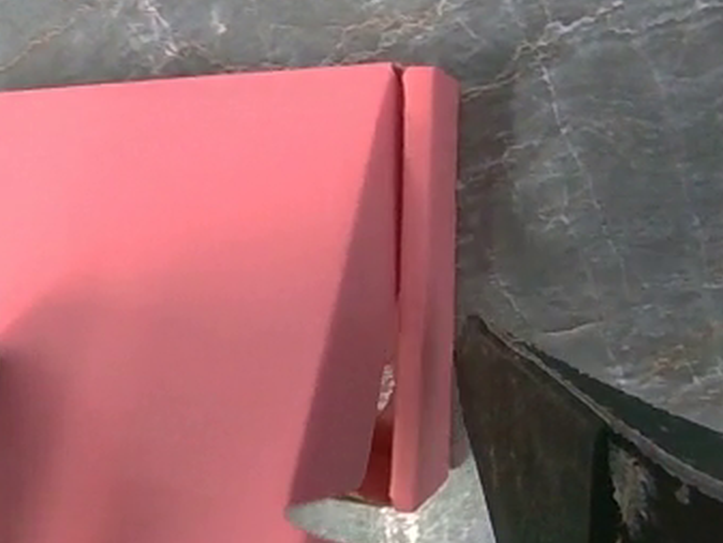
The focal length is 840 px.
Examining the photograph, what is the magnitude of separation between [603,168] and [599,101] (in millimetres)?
12

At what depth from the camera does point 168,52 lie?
7.72 inches

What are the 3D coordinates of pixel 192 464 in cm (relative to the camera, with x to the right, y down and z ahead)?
(-2.6, 3.0, 12.7)

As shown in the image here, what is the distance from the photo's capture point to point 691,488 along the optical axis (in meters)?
0.083

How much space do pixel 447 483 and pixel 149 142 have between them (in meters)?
0.093

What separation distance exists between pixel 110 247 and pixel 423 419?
6.5 centimetres

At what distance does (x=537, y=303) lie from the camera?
171mm

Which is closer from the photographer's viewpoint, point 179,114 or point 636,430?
point 636,430

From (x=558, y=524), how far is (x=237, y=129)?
0.086m

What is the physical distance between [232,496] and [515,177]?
0.085 m

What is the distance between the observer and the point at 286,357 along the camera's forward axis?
0.130m

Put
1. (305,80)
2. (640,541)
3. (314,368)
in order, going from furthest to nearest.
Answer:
(305,80) > (314,368) > (640,541)

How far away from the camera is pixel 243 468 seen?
12.5cm

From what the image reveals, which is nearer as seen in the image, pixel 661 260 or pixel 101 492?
pixel 101 492

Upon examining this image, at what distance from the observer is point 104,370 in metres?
0.140

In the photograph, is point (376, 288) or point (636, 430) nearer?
point (636, 430)

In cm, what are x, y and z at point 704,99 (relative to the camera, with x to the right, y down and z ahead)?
(6.0, -3.1, 15.7)

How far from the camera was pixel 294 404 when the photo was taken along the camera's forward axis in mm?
127

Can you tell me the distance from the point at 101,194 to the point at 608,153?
0.096 m

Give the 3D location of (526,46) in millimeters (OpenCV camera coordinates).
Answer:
(32, -44, 167)

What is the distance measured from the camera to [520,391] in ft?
0.409

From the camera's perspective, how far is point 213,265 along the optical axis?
0.465 feet

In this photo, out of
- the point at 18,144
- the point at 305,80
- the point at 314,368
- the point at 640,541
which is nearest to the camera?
the point at 640,541
